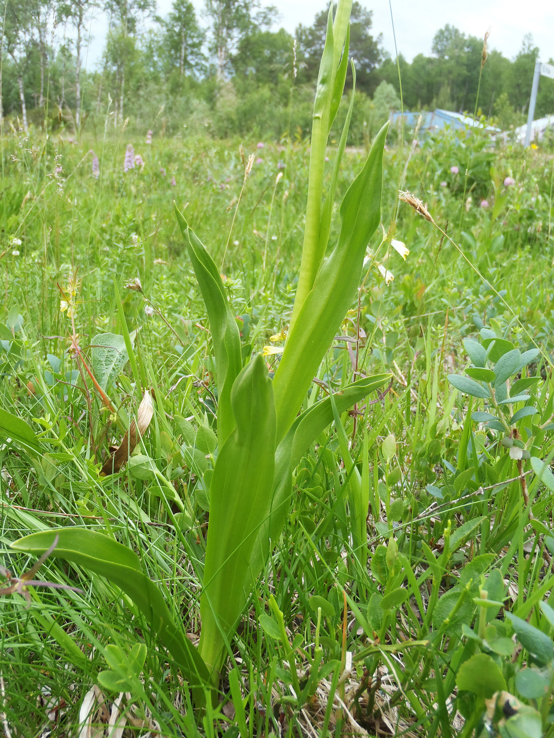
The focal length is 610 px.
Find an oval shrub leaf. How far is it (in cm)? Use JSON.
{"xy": [480, 676], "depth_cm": 22.4}
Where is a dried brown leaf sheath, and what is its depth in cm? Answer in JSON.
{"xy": [131, 437], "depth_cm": 36.9}
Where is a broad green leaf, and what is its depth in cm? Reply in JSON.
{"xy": [238, 506], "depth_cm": 26.4}
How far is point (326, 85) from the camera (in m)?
0.270
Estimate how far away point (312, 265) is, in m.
0.278
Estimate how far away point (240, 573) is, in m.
0.271
